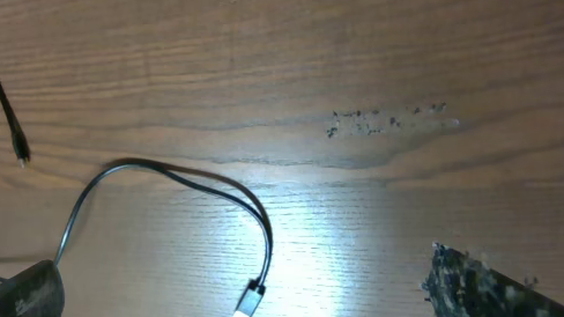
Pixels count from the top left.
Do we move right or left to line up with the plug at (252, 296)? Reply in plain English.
That's right.
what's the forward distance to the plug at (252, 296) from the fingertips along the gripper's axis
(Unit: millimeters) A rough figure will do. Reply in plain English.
Something like 163 mm.
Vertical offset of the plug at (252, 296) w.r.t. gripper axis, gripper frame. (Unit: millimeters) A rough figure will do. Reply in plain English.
You need 164 mm down.
